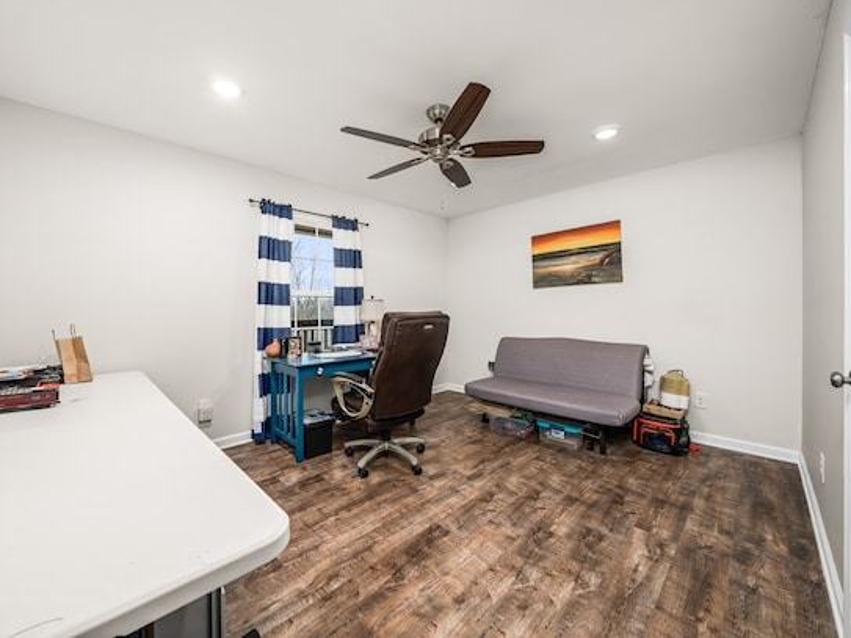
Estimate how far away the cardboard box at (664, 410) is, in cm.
288.8
